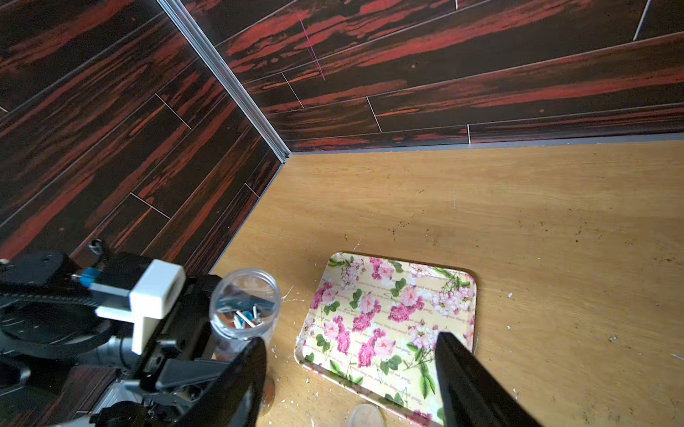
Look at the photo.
The floral tray at 383,306: left or right of the hand?
right
At what distance from the camera does the translucent lid at 245,295 appear in cm?
approximately 19.5 cm
How far is the floral tray at 383,306 beyond where the jaws currently end, along the gripper axis in cm?
approximately 25.4 cm
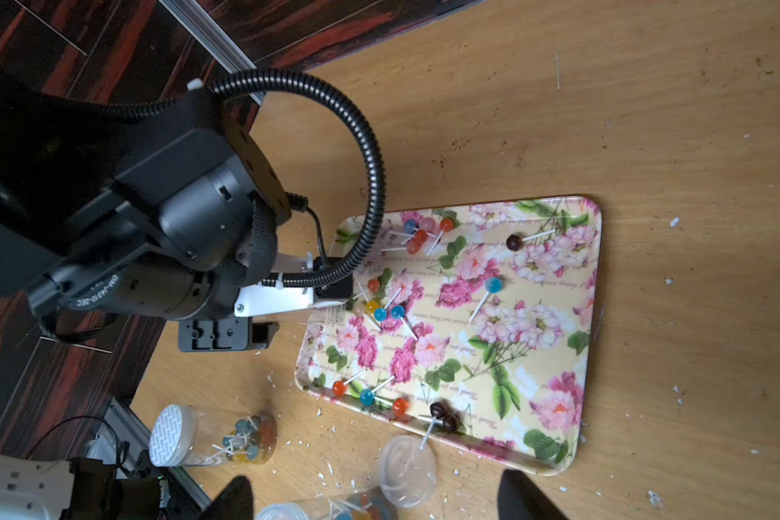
The translucent lid at 169,443: left or right of the hand?
left
At what distance from the camera does the translucent lid at 169,443 appear in cm?
approximately 32.2 cm
How far is the floral tray at 505,366 beyond where the jaws currently end, along the gripper axis in cm?
approximately 16.9 cm
